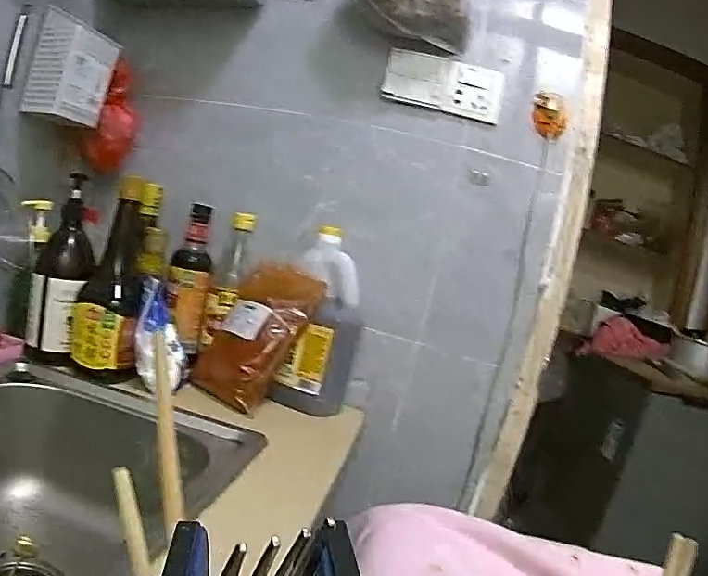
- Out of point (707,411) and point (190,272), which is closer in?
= point (190,272)
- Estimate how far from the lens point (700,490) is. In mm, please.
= 1128
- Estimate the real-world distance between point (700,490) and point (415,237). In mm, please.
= 964
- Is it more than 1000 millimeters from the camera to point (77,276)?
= nope
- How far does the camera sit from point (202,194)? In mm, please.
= 865
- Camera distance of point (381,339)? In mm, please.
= 840
